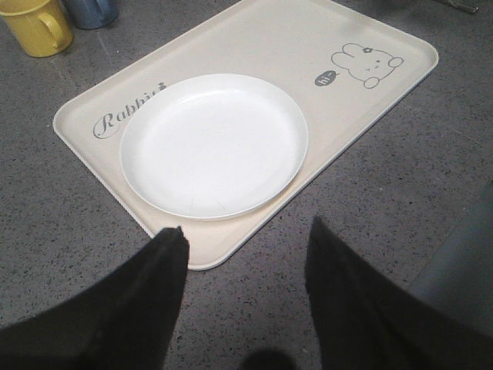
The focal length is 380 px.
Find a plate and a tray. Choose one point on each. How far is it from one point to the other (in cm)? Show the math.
Plate: at (216, 144), depth: about 38.5 cm
Tray: at (347, 65), depth: about 44.9 cm
Offset in the image plane: about 17.8 cm
Depth offset = 44.9 - 38.5 = 6.4 cm
Distance = sqrt(offset in the image plane^2 + depth offset^2) = sqrt(17.8^2 + 6.4^2) = 18.9 cm
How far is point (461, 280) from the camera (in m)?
0.293
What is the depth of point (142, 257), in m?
0.096
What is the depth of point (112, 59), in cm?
49.1
